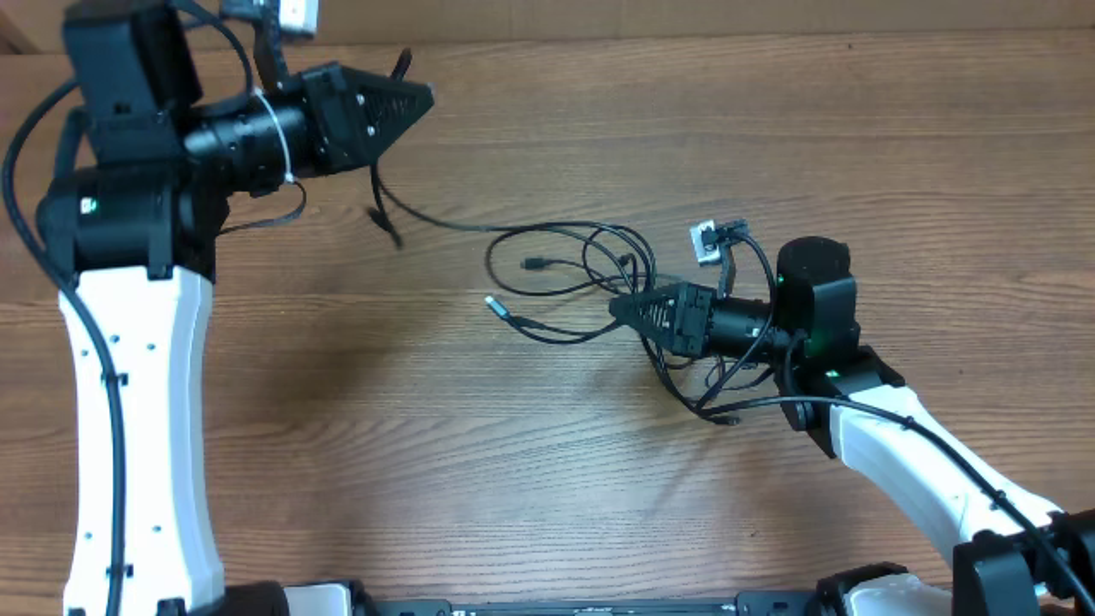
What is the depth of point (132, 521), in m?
0.384
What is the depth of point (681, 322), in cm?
72.7
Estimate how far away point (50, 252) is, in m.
0.405
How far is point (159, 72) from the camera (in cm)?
44.7
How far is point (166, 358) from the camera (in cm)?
40.4
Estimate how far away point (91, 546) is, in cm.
38.3
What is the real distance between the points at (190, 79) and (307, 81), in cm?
6.7
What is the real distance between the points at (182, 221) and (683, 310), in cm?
44.7
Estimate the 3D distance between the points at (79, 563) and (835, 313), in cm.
53.9
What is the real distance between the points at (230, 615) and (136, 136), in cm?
26.9
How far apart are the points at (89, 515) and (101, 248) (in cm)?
13.5
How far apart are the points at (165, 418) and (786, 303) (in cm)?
47.9
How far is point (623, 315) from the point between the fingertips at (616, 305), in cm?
1.4
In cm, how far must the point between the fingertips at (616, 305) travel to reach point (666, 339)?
6.6
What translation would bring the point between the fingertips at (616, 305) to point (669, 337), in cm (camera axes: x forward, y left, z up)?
-4.1, -4.6, -3.1
